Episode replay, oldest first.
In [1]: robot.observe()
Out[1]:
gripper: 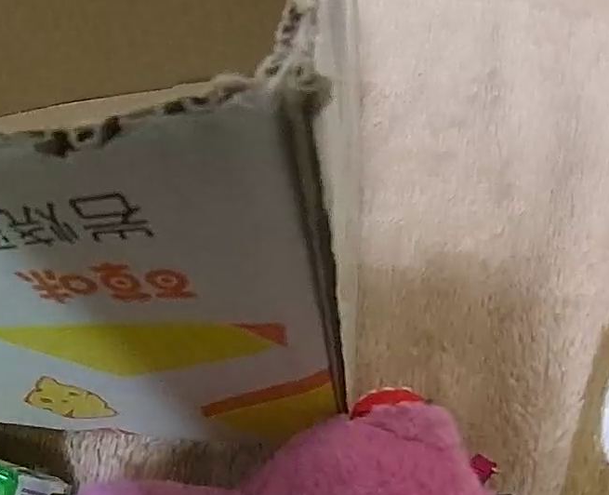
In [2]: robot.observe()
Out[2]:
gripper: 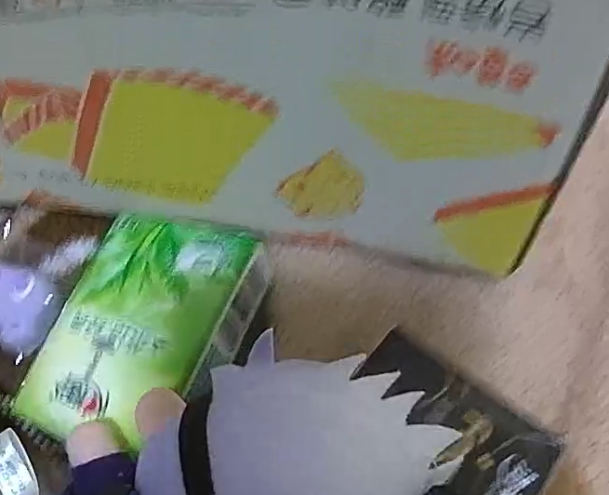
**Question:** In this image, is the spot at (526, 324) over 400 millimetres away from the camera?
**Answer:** No.

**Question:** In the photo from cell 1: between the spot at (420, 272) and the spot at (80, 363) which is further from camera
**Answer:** The spot at (420, 272) is farther.

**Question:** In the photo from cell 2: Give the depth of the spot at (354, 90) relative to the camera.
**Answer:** That's 132 millimetres.

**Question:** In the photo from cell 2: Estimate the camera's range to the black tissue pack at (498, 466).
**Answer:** 142 millimetres from the camera.

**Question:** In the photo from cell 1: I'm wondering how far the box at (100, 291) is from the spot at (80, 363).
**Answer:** It's about 31 millimetres.

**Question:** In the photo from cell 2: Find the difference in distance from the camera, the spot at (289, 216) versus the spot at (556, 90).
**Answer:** I'd say 61 millimetres.

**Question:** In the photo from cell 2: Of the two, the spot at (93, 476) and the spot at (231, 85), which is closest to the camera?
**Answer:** The spot at (93, 476) is closest.

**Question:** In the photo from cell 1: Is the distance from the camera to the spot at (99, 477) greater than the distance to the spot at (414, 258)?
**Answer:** No.

